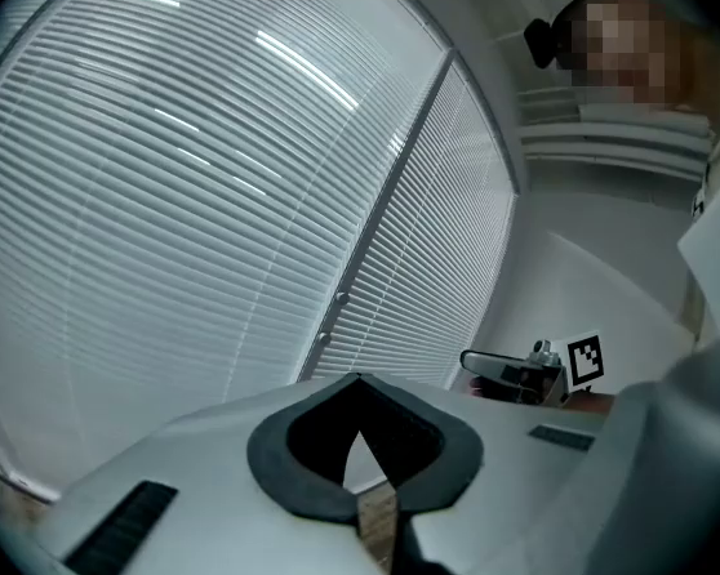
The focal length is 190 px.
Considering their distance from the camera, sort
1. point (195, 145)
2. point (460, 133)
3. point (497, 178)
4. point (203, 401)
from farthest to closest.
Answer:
point (497, 178) → point (460, 133) → point (203, 401) → point (195, 145)

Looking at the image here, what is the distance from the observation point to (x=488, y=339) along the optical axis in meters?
1.30

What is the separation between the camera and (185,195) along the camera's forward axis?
246 mm

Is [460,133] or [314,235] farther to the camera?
[460,133]

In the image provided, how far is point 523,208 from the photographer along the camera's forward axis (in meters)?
1.26

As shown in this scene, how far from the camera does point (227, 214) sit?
300 millimetres

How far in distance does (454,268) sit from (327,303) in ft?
2.05

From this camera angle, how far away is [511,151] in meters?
0.96

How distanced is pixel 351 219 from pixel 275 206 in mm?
183

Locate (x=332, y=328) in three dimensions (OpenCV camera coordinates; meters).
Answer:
(-0.070, 0.103, 0.484)

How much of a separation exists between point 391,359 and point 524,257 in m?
1.37

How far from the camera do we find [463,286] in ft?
3.02

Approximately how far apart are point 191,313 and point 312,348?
0.922 ft

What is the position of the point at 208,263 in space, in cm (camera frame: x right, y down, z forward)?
(-27.8, -4.2, 30.1)

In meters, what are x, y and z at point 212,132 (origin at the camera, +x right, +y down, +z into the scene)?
(-0.264, -0.277, 0.236)

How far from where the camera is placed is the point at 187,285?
0.939ft

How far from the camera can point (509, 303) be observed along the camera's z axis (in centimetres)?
126.0

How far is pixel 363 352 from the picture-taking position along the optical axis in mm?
603

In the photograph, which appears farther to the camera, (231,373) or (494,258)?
(494,258)

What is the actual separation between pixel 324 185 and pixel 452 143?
0.60 meters

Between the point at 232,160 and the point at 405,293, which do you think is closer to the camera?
the point at 232,160

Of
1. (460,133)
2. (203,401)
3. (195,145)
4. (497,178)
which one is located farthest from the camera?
(497,178)

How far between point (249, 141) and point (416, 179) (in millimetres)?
473
